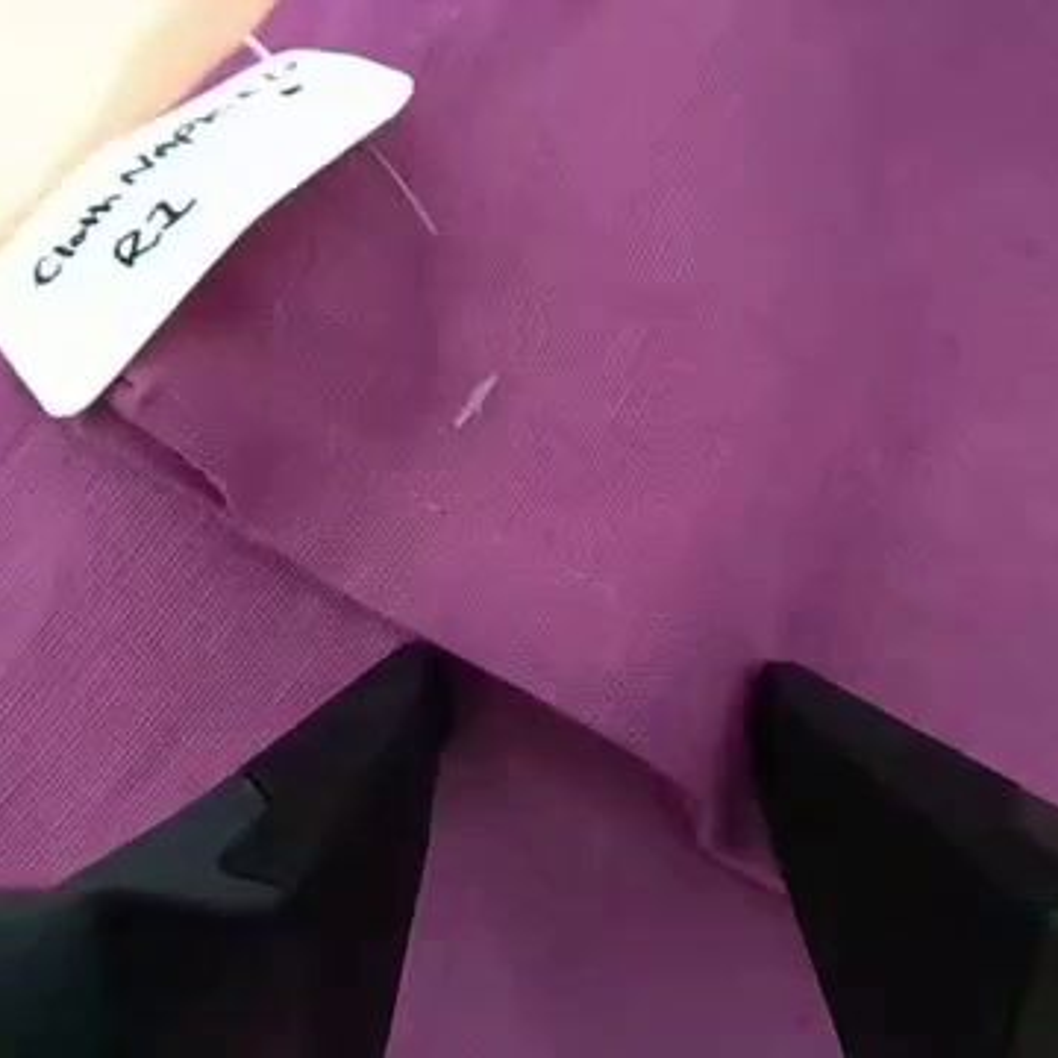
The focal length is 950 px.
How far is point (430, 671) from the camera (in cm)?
10.0
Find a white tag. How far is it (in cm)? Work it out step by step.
Position in the image: (151, 207)
Opposite edges: (8, 358), (327, 54)
Apparent size = sqrt((327 - 8)^2 + (358 - 54)^2) = 441 px
Actual size: about 5.2 cm
Depth = focal length * actual size / apparent size = 950 * 5.2 / 441 = 11.2 cm
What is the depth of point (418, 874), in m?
0.10
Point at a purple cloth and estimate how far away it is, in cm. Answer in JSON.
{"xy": [936, 289], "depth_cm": 12.2}
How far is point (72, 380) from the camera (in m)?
0.10
